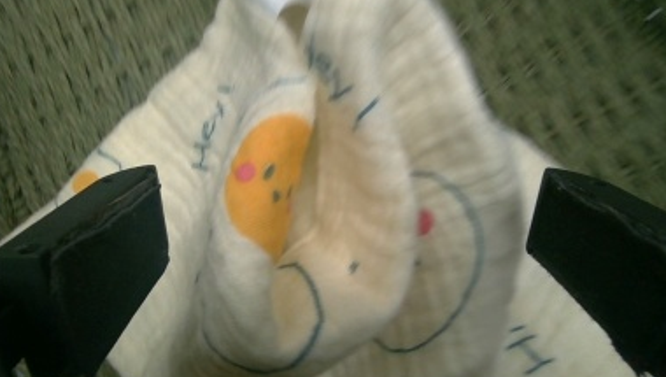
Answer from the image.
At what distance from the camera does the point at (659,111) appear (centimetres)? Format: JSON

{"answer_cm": 14}

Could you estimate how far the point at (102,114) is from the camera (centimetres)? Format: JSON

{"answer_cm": 15}

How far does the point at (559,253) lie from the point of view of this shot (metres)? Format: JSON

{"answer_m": 0.09}

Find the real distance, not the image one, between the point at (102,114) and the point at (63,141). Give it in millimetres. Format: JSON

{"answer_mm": 20}

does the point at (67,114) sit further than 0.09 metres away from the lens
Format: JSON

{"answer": true}

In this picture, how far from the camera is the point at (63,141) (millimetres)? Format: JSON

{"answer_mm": 154}

